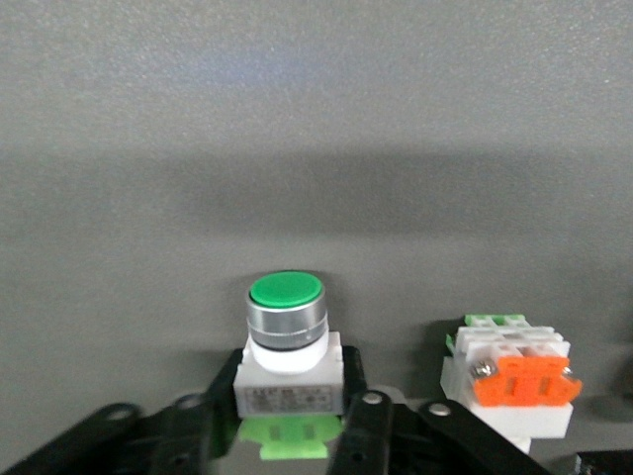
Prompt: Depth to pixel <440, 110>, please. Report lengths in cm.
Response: 12.6 cm

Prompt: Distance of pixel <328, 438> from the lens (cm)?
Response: 13.5 cm

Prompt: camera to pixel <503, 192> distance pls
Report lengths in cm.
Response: 13.6 cm

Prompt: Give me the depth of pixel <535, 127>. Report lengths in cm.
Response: 12.9 cm

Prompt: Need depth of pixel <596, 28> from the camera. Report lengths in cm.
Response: 11.9 cm

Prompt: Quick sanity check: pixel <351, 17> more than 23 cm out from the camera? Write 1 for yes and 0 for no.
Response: 0

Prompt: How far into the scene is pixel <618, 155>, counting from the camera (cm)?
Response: 13.3 cm

